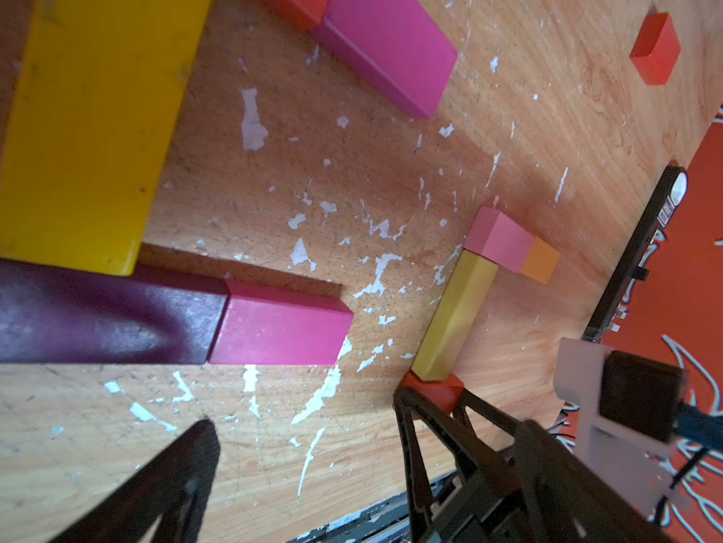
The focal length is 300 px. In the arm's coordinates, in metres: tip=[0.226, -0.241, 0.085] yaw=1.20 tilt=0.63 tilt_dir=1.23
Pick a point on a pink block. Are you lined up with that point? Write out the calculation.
Pink block: at (384, 36)
Where the gripper would land, going straight down: (294, 341)
Gap right in the image ≈ 0.047 m
Gap up in the image ≈ 0.108 m
Image right, in the arm's axes = (cos(yaw), sin(yaw)) = (cos(1.20), sin(1.20)) = (0.362, 0.932)
Image up, in the arm's axes = (-sin(yaw), cos(yaw)) = (-0.932, 0.362)
Move = gap right × image right + gap up × image up = 0.047 × (0.362, 0.932) + 0.108 × (-0.932, 0.362) = (-0.084, 0.083) m
Goal = tip + move = (0.226, -0.241) + (-0.084, 0.083) = (0.142, -0.158) m
Distance to move = √((-0.084)² + 0.083²) = 0.118 m
Lined up (within 0.02 m)? 0.118 ≥ 0.02, so no
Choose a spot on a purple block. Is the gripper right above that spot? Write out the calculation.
Purple block: at (47, 313)
Where the gripper would land, going straight down: (294, 341)
Gap right in the image ≈ -0.066 m
Gap up in the image ≈ 0.040 m
Image right, in the arm's axes = (cos(yaw), sin(yaw)) = (cos(1.20), sin(1.20)) = (0.362, 0.932)
Image up, in the arm's axes = (-sin(yaw), cos(yaw)) = (-0.932, 0.362)
Move = gap right × image right + gap up × image up = -0.066 × (0.362, 0.932) + 0.040 × (-0.932, 0.362) = (-0.061, -0.047) m
Goal = tip + move = (0.226, -0.241) + (-0.061, -0.047) = (0.165, -0.288) m
Distance to move = √((-0.061)² + (-0.047)²) = 0.077 m
Lined up (within 0.02 m)? 0.077 ≥ 0.02, so no
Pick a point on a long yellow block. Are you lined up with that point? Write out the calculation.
Long yellow block: at (107, 63)
Where the gripper would land, going straight down: (294, 341)
Gap right in the image ≈ -0.036 m
Gap up in the image ≈ 0.096 m
Image right, in the arm's axes = (cos(yaw), sin(yaw)) = (cos(1.20), sin(1.20)) = (0.362, 0.932)
Image up, in the arm's axes = (-sin(yaw), cos(yaw)) = (-0.932, 0.362)
Move = gap right × image right + gap up × image up = -0.036 × (0.362, 0.932) + 0.096 × (-0.932, 0.362) = (-0.103, 0.001) m
Goal = tip + move = (0.226, -0.241) + (-0.103, 0.001) = (0.123, -0.240) m
Distance to move = √((-0.103)² + 0.001²) = 0.103 m
Lined up (within 0.02 m)? 0.103 ≥ 0.02, so no
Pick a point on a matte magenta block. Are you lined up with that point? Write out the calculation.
Matte magenta block: at (499, 240)
Where the gripper would land, going straight down: (294, 341)
Gap right in the image ≈ 0.144 m
Gap up in the image ≈ 0.012 m
Image right, in the arm's axes = (cos(yaw), sin(yaw)) = (cos(1.20), sin(1.20)) = (0.362, 0.932)
Image up, in the arm's axes = (-sin(yaw), cos(yaw)) = (-0.932, 0.362)
Move = gap right × image right + gap up × image up = 0.144 × (0.362, 0.932) + 0.012 × (-0.932, 0.362) = (0.041, 0.139) m
Goal = tip + move = (0.226, -0.241) + (0.041, 0.139) = (0.267, -0.102) m
Distance to move = √(0.041² + 0.139²) = 0.145 m
Lined up (within 0.02 m)? 0.145 ≥ 0.02, so no
